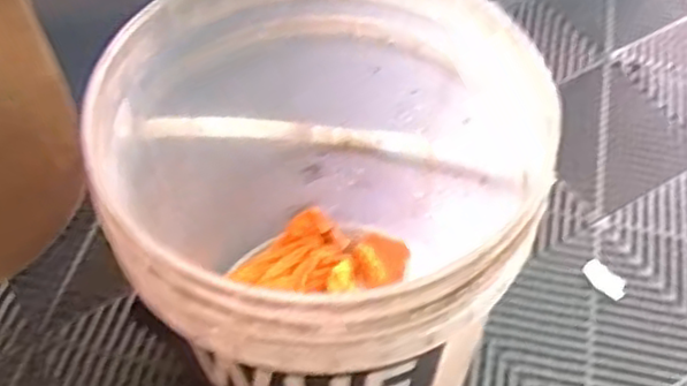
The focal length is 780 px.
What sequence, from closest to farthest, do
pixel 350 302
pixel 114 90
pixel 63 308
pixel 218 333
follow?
pixel 350 302, pixel 218 333, pixel 114 90, pixel 63 308

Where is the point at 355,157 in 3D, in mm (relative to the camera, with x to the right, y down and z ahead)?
(12, -35, 777)

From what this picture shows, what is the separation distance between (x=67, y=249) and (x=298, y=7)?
424mm

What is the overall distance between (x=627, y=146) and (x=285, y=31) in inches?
20.11

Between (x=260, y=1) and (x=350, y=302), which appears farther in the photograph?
(x=260, y=1)

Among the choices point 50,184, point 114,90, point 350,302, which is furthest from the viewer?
point 50,184

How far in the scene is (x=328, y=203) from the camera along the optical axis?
0.847 metres

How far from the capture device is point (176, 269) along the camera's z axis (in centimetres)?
44.4

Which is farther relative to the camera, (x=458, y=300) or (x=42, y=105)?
(x=42, y=105)

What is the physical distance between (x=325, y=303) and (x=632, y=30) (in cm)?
82.5

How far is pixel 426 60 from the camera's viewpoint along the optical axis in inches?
25.42

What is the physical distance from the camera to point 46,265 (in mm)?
879

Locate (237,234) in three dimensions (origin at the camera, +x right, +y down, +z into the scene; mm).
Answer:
(-107, 43, 800)

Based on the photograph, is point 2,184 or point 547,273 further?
point 547,273

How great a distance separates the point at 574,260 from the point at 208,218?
1.333ft

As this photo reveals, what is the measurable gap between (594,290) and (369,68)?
362mm

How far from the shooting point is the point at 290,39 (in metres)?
0.678

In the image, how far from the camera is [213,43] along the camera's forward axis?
2.115 feet

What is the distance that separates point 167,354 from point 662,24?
0.801 metres

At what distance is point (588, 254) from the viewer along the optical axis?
2.834 ft

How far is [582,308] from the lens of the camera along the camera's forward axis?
825 mm

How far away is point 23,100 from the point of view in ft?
2.308

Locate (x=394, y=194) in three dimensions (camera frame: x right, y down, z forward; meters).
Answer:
(0.052, 0.001, 0.793)
